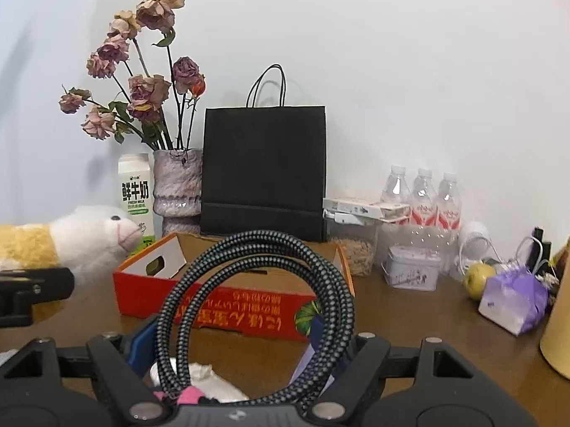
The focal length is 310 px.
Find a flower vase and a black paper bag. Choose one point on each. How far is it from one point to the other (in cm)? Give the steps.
Flower vase: pixel (176, 193), depth ≈ 63.8 cm
Black paper bag: pixel (264, 157), depth ≈ 57.5 cm
Difference in the image plane ≈ 18.9 cm
Depth difference = 63.8 - 57.5 = 6.3 cm
Straight-line distance = sqrt(difference in the image plane^2 + depth difference^2) = sqrt(18.9^2 + 6.3^2) = 19.9 cm
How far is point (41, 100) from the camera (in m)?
0.856
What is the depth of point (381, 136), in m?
0.584
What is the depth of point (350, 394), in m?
0.061
